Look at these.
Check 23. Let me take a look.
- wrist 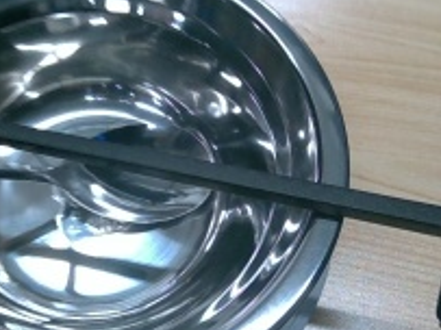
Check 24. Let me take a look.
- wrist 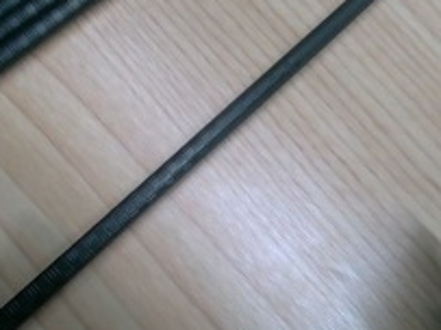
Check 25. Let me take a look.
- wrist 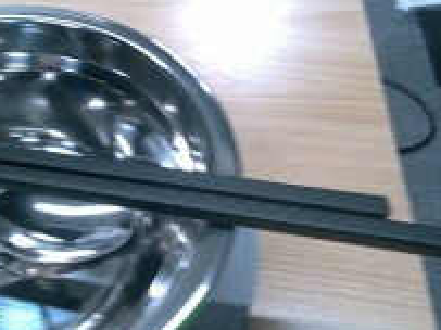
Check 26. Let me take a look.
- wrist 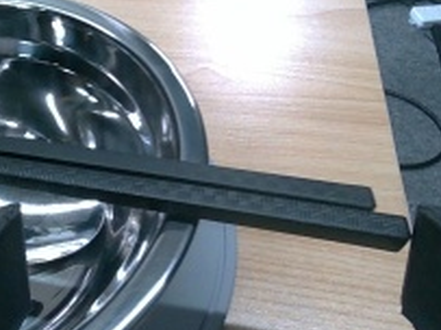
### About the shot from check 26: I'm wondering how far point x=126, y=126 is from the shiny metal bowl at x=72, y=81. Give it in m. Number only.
0.027

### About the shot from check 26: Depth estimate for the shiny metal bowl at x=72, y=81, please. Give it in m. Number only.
0.153

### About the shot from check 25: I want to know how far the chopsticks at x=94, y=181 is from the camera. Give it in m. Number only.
0.099

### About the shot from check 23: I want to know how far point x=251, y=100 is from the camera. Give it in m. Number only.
0.153

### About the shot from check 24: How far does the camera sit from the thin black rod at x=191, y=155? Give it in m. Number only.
0.102

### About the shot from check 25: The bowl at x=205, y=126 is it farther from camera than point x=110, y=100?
no

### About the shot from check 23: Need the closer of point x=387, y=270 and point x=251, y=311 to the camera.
point x=251, y=311

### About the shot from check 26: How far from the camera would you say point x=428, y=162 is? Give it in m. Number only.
1.091

